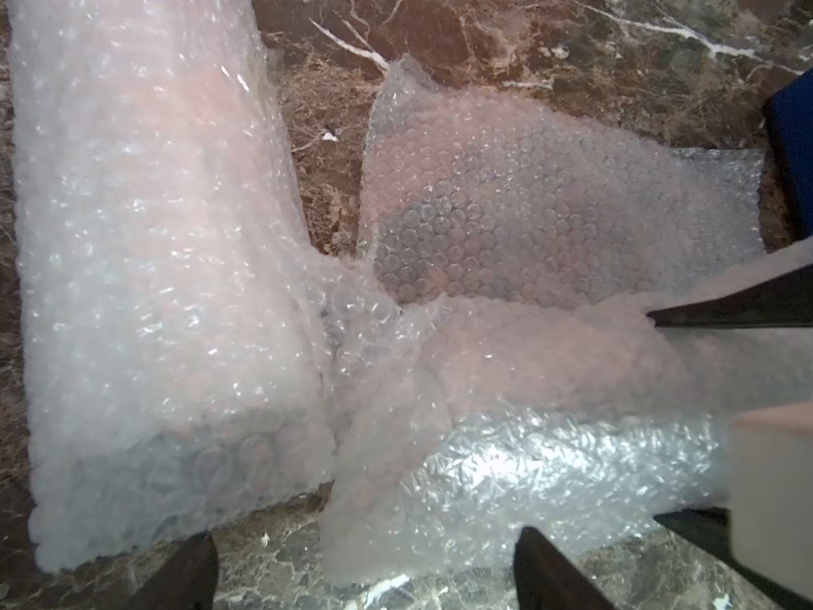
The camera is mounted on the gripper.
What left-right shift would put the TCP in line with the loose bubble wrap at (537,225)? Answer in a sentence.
Measured left/right from the fingertips, the loose bubble wrap at (537,225) sits 107 millimeters right.

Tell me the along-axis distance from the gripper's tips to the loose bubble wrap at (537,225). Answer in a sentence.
Projected onto the approach axis, the distance from the fingertips to the loose bubble wrap at (537,225) comes to 175 millimeters.

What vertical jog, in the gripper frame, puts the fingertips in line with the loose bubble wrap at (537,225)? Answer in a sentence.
The gripper's vertical error to the loose bubble wrap at (537,225), expressed in its own frame, is 36 millimeters up.

